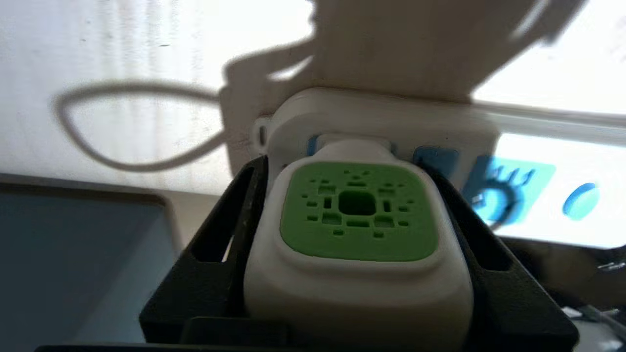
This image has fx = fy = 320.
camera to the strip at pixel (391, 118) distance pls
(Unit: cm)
12.3 centimeters
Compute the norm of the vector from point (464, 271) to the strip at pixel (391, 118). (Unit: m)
0.067 meters
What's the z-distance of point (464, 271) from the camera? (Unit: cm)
7.4 centimeters
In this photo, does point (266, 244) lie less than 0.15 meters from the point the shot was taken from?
yes
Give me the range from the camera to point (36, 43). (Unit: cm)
13.2 centimeters
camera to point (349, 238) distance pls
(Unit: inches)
3.0 inches
